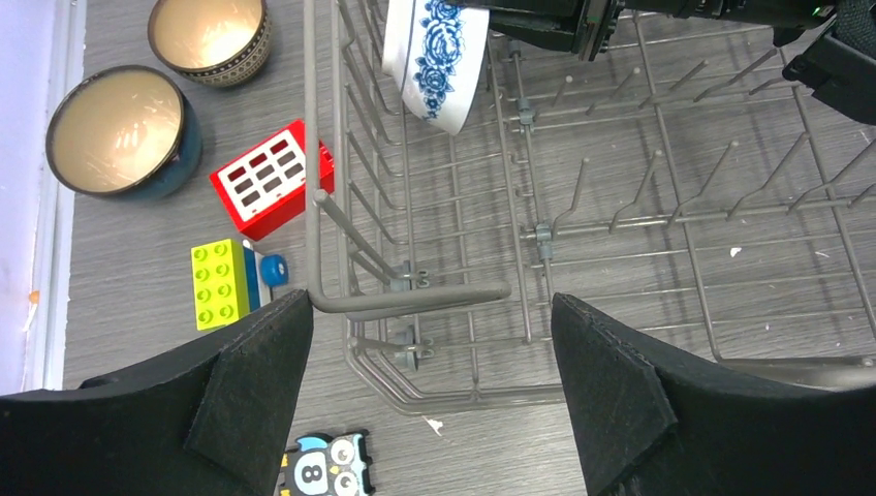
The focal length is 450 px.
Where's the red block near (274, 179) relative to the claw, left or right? Left.
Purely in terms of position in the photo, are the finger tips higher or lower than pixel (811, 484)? Higher.
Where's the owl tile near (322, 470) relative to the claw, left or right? Left.
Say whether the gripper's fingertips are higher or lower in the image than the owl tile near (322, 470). Higher.
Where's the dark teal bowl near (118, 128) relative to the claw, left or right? Left.
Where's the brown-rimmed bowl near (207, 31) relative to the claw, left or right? Left.
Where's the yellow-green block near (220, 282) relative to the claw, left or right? Left.
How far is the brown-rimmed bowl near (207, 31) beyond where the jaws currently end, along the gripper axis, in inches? 13.9 in.
